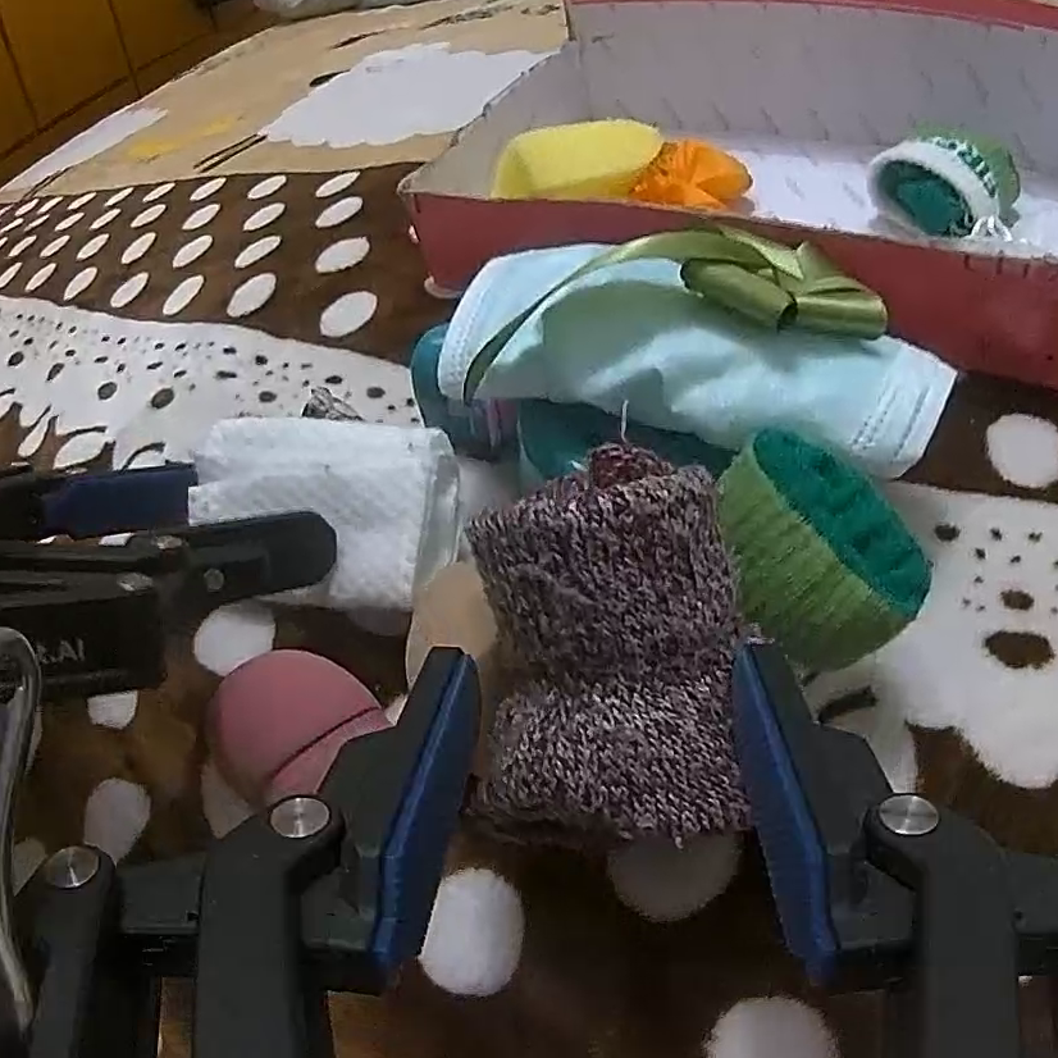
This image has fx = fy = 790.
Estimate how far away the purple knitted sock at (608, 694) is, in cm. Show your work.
Actual span ≈ 6.6 cm
Edges: (604, 447), (611, 840)
Span in pixels = √((611 - 604)² + (840 - 447)²) = 393 px
Distance = focal length · actual span / span in pixels = 790 · 6.6 / 393 = 13.3 cm
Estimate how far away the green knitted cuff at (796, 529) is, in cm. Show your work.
Actual span ≈ 4.7 cm
Edges: (740, 449), (879, 647)
Span in pixels = √((879 - 740)² + (647 - 449)²) = 242 px
Distance = focal length · actual span / span in pixels = 790 · 4.7 / 242 = 15.3 cm
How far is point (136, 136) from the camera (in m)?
0.699
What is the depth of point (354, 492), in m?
0.186
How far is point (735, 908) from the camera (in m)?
0.138
